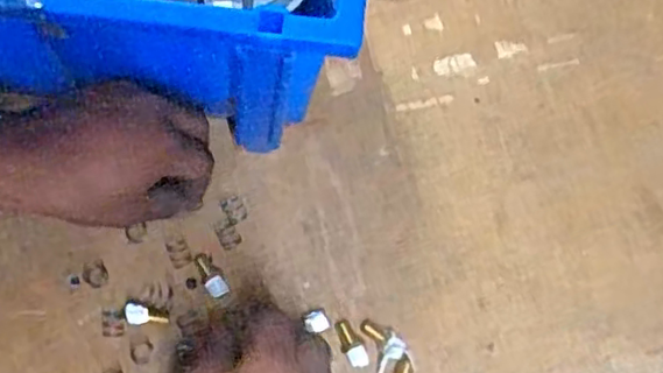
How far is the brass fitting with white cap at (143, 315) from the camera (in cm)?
46.4
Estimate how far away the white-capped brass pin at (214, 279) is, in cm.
47.2
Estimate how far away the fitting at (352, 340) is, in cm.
45.7
